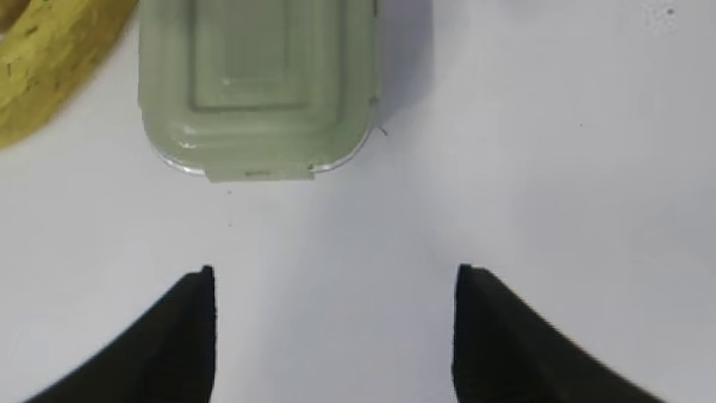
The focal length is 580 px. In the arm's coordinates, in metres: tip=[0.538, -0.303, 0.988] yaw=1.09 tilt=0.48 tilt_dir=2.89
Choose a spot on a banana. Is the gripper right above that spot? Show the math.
Banana: pixel (79, 11)
Spot straight below the gripper: (366, 247)
Error right in the picture: about -0.136 m
Error up in the picture: about 0.116 m
Picture right, in the arm's axes = (cos(yaw), sin(yaw)) = (cos(1.09), sin(1.09)) = (0.462, 0.887)
Picture up, in the arm's axes = (-sin(yaw), cos(yaw)) = (-0.887, 0.462)
Move = error right * picture right + error up * picture up = -0.136 * (0.462, 0.887) + 0.116 * (-0.887, 0.462) = (-0.166, -0.067) m
New position = tip + move = (0.538, -0.303) + (-0.166, -0.067) = (0.372, -0.370) m
Distance to move = sqrt((-0.166)^2 + (-0.067)^2) = 0.179 m
Lined up (within 0.02 m)? 0.179 >= 0.02, so no
